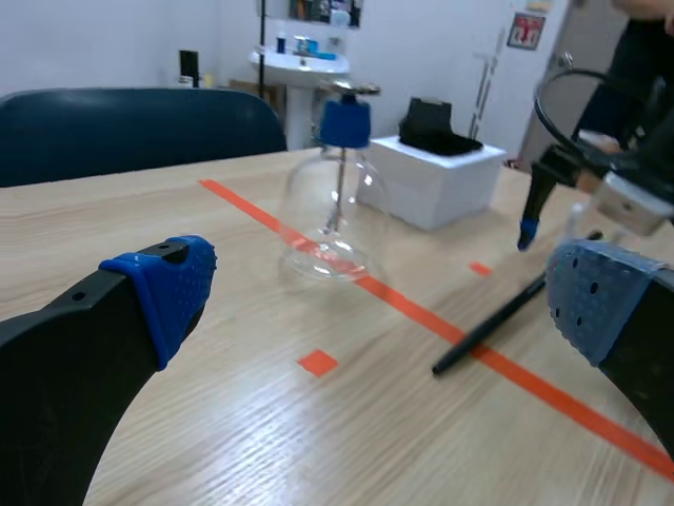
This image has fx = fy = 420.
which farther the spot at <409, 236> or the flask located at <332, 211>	The spot at <409, 236>
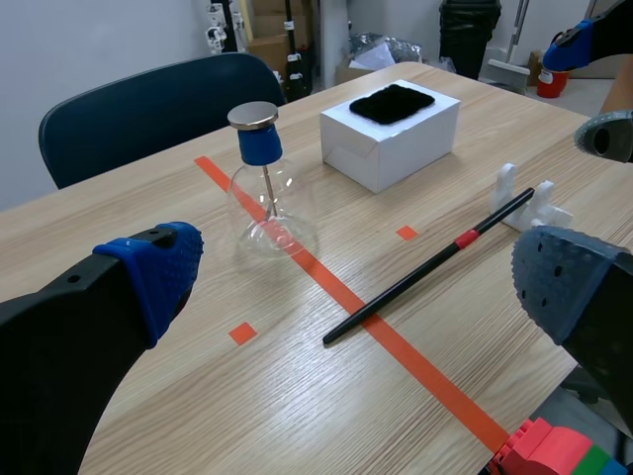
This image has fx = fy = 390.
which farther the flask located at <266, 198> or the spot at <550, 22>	The spot at <550, 22>
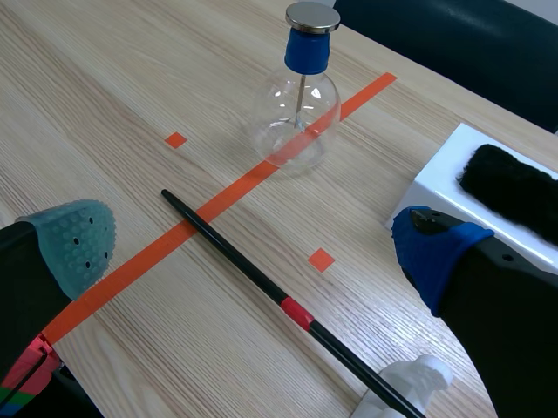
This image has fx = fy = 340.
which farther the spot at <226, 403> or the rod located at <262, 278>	The rod located at <262, 278>
